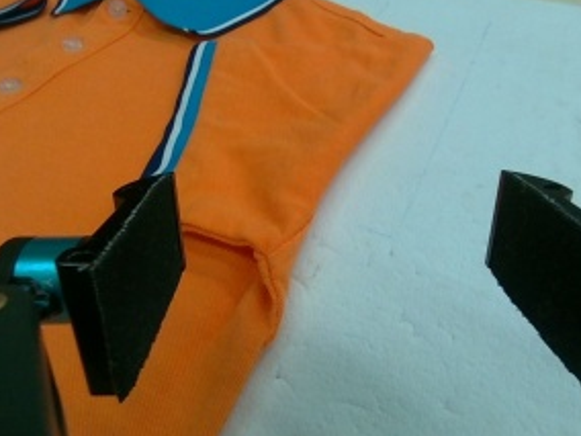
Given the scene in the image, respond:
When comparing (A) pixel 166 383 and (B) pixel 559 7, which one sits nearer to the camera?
(A) pixel 166 383

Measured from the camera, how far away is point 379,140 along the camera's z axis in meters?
0.219

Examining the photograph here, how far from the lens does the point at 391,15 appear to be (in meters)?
0.304

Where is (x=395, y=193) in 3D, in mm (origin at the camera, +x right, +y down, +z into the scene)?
(46, -11, 195)

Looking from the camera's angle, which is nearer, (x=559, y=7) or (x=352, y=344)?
(x=352, y=344)

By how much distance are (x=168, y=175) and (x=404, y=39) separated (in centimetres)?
20.1

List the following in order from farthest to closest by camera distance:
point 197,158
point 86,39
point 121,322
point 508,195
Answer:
point 86,39
point 197,158
point 508,195
point 121,322

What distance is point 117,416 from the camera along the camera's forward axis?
0.447ft

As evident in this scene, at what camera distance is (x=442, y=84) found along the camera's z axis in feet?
0.811

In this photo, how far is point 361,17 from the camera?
0.286 m

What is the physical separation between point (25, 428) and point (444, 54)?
0.280 metres

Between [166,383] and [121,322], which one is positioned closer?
[121,322]

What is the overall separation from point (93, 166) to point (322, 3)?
18.9 cm

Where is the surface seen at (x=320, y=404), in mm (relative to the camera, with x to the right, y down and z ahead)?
(9, 58, 138)

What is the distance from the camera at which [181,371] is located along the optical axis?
0.145m

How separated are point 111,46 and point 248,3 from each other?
0.307 feet

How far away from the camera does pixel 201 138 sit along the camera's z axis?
0.213 metres

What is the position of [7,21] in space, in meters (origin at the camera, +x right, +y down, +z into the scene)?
(-0.194, -0.134, 0.308)

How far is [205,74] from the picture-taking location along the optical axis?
0.799ft

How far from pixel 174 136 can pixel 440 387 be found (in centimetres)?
15.8

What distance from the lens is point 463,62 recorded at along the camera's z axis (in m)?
0.262

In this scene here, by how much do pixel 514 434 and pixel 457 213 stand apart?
8.8 centimetres

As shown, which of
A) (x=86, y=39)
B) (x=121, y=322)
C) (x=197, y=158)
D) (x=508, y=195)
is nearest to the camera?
(x=121, y=322)
